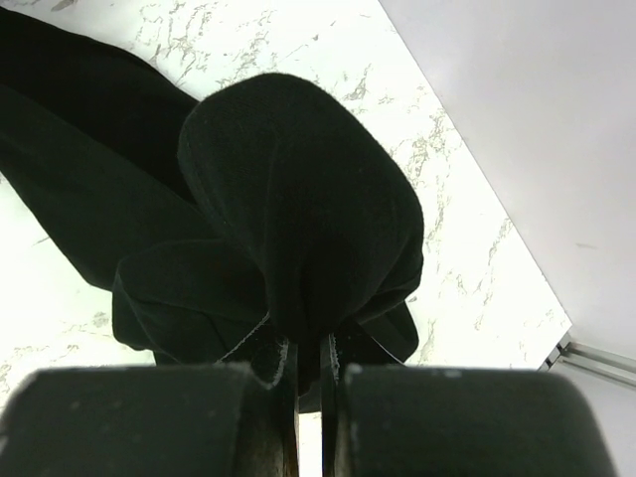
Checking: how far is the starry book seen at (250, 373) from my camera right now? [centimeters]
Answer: I don't see the starry book anywhere in the frame.
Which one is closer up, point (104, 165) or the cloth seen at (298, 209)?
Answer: Depth-wise, of point (104, 165) and the cloth seen at (298, 209), the nearer is the cloth seen at (298, 209).
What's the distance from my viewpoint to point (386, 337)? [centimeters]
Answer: From the viewpoint of this photo, point (386, 337) is 42.5 cm away.
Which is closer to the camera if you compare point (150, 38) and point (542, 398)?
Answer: Depth-wise, of point (150, 38) and point (542, 398), the nearer is point (542, 398).
